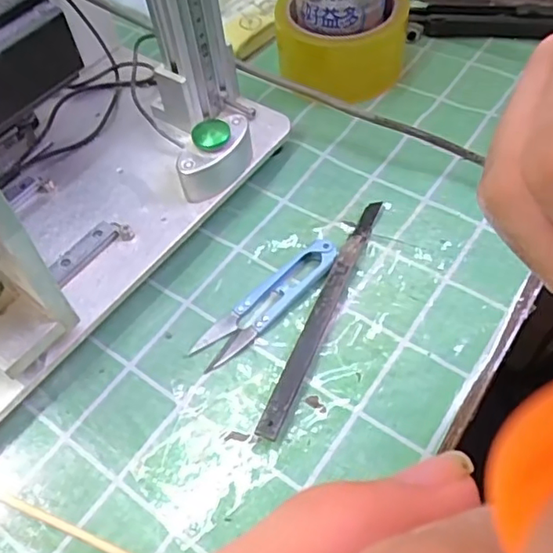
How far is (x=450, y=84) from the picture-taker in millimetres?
428

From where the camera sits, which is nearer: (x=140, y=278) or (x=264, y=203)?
(x=140, y=278)

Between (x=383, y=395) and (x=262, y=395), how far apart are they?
0.205ft

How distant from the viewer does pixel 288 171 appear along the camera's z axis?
39.3cm

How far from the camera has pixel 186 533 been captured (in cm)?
26.5

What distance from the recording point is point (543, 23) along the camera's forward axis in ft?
1.455

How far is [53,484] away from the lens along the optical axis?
0.924 ft

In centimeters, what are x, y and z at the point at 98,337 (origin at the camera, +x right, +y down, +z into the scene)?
(-10.1, 3.5, 32.9)

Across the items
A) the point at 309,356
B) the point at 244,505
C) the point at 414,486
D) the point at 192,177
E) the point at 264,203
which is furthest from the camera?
the point at 264,203

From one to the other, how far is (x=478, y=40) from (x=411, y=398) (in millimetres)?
308

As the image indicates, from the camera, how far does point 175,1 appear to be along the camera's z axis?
325mm

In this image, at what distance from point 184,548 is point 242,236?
181 mm

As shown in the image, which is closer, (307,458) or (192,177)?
(307,458)

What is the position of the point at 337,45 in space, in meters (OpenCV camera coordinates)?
(0.042, -0.160, 0.399)

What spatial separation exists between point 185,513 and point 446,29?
0.402 meters

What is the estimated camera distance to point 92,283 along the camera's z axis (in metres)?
0.324

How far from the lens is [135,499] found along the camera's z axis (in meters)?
0.275

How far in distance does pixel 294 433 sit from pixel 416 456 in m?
0.060

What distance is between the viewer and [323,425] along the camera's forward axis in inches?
11.34

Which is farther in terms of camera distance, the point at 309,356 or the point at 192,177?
the point at 192,177

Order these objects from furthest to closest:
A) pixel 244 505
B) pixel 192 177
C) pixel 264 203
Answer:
pixel 264 203 → pixel 192 177 → pixel 244 505

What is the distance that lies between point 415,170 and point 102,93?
229 mm

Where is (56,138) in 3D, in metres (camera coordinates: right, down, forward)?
(-0.151, -0.095, 0.398)
